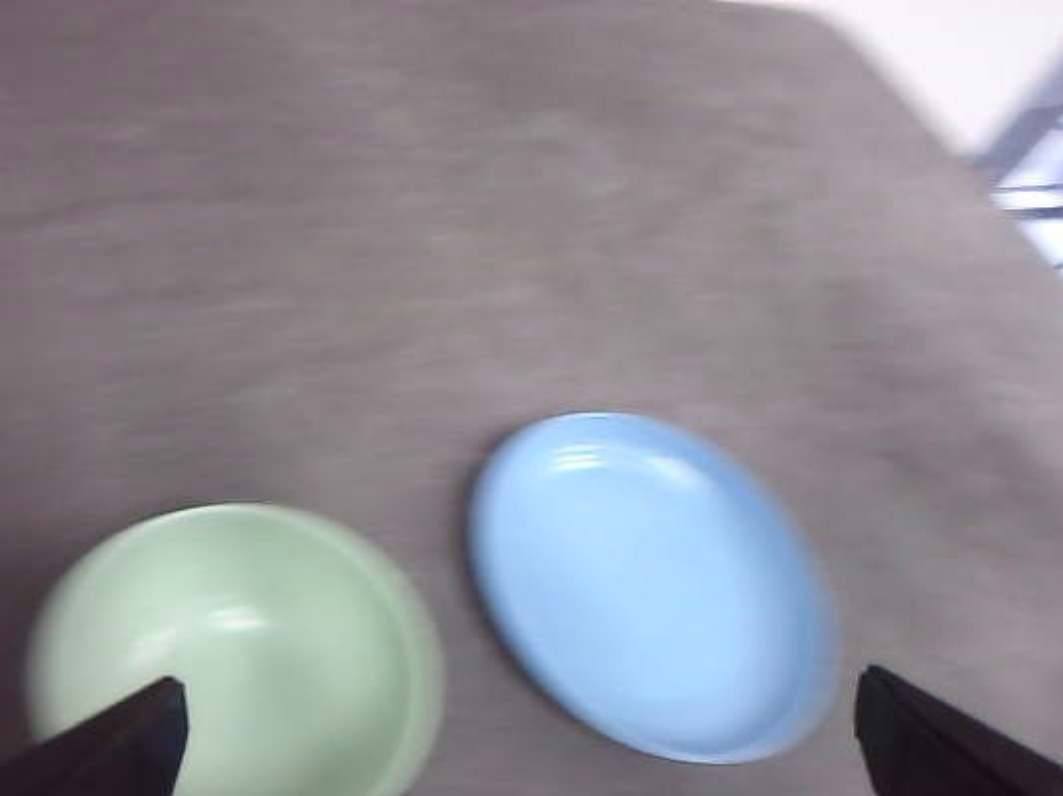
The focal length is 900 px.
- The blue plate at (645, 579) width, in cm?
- Around 21.1 cm
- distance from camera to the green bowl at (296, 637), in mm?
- Around 396 mm
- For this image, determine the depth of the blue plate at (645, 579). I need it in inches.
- Around 19.4 in
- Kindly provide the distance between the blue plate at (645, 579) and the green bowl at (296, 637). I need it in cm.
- Around 19.3 cm
